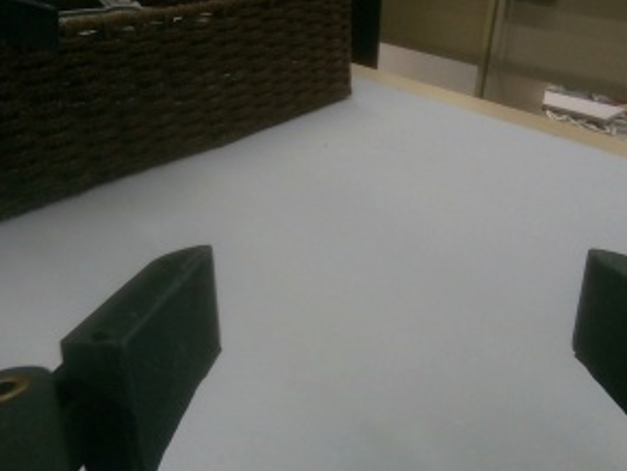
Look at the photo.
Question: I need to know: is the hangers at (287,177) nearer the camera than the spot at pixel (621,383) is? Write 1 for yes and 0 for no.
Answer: hangers not found

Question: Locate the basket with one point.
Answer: (163,90)

